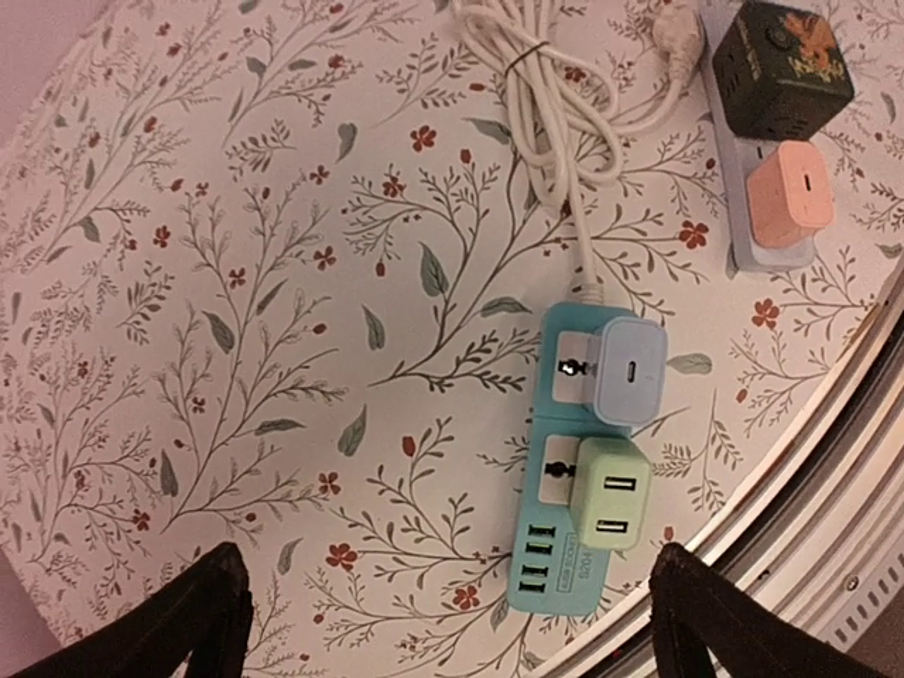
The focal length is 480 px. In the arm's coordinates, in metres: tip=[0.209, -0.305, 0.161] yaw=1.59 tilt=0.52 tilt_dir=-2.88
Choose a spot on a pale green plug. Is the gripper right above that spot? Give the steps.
Pale green plug: at (610, 490)
Spot straight below the gripper: (490, 450)
Gap right in the image ≈ 0.051 m
Gap up in the image ≈ -0.003 m
Image right, in the arm's axes = (cos(yaw), sin(yaw)) = (cos(1.59), sin(1.59)) = (-0.019, 1.000)
Image up, in the arm's axes = (-sin(yaw), cos(yaw)) = (-1.000, -0.019)
Move = gap right · image right + gap up · image up = 0.051 · (-0.019, 1.000) + (-0.003) · (-1.000, -0.019) = (0.002, 0.051) m
Target = tip + move = (0.209, -0.305) + (0.002, 0.051) = (0.211, -0.254) m
Length of the move = √(0.002² + 0.051²) = 0.051 m
Lined up (within 0.02 m)? 0.051 ≥ 0.02, so no
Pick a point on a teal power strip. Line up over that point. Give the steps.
Teal power strip: at (557, 578)
Spot straight below the gripper: (490, 450)
Gap right in the image ≈ 0.037 m
Gap up in the image ≈ -0.061 m
Image right, in the arm's axes = (cos(yaw), sin(yaw)) = (cos(1.59), sin(1.59)) = (-0.019, 1.000)
Image up, in the arm's axes = (-sin(yaw), cos(yaw)) = (-1.000, -0.019)
Move = gap right · image right + gap up · image up = 0.037 · (-0.019, 1.000) + (-0.061) · (-1.000, -0.019) = (0.060, 0.038) m
Target = tip + move = (0.209, -0.305) + (0.060, 0.038) = (0.269, -0.267) m
Length of the move = √(0.060² + 0.038²) = 0.071 m
Lined up already (within 0.02 m)? 0.071 ≥ 0.02, so no
